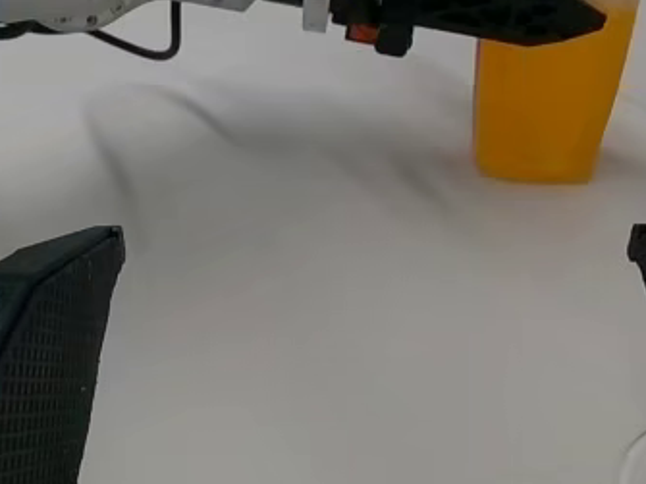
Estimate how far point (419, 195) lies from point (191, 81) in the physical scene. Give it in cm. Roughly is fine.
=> I get 16 centimeters.
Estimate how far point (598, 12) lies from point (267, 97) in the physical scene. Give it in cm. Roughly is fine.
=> I get 18 centimeters.
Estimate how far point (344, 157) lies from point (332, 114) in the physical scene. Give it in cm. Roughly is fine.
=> I get 4 centimeters.
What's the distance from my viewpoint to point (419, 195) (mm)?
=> Its depth is about 330 millimeters.
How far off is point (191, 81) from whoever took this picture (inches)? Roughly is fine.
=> I'd say 16 inches.
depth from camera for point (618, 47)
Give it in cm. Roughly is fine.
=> I'd estimate 31 centimeters.
